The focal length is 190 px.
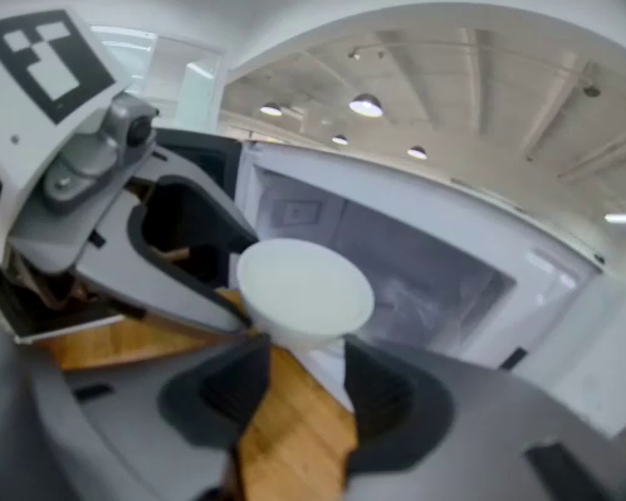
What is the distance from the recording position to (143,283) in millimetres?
58

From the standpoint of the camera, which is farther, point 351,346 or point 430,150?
point 430,150

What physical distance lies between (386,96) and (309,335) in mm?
5190

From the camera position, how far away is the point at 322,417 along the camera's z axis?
0.179 metres

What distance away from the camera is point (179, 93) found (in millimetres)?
1980

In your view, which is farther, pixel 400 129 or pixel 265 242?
pixel 400 129

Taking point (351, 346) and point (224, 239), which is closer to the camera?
point (351, 346)

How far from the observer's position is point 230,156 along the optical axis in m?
0.207

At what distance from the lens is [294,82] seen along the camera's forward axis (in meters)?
3.775

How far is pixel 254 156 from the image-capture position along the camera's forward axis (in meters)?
0.214

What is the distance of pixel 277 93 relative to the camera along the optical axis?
396.7 cm

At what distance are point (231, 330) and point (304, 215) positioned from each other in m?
0.320

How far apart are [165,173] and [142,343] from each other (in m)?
0.230

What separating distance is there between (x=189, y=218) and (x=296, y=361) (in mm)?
222

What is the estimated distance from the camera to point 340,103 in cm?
420.1

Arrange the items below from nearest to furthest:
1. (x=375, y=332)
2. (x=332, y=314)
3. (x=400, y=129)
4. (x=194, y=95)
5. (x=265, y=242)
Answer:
1. (x=332, y=314)
2. (x=265, y=242)
3. (x=375, y=332)
4. (x=194, y=95)
5. (x=400, y=129)

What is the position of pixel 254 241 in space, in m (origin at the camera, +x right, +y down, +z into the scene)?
(-0.047, -0.008, 0.148)

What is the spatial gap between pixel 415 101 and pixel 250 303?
5159mm

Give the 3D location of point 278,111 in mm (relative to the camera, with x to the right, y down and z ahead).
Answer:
(-832, -3443, 3981)

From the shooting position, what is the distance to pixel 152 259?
2.58 inches

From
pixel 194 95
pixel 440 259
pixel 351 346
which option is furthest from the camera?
pixel 194 95

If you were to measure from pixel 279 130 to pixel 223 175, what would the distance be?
5.308m

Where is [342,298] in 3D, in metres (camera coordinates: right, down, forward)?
(0.019, 0.032, 0.122)
